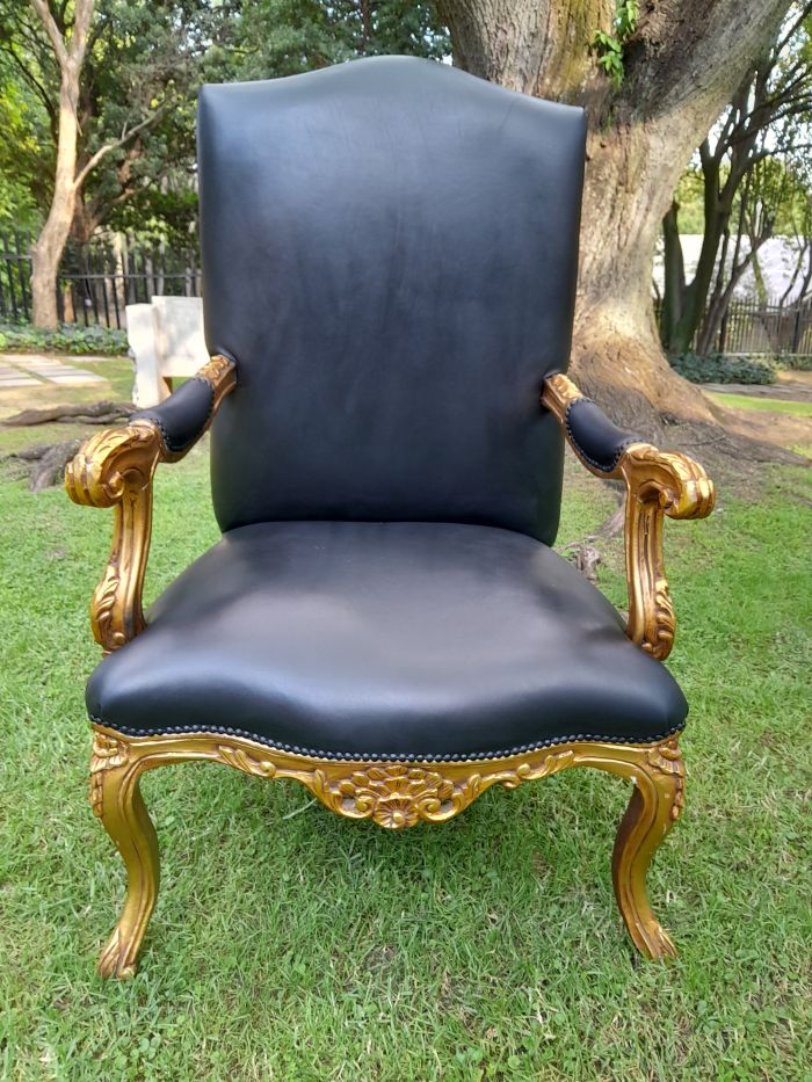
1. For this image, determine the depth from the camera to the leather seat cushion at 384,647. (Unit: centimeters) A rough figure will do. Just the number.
104
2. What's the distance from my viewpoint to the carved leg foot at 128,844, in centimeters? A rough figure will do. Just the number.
113
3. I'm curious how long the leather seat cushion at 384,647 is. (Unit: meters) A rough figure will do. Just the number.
0.58
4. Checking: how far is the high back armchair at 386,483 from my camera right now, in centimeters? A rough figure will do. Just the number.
143
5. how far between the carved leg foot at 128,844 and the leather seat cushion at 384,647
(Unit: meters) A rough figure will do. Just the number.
0.38
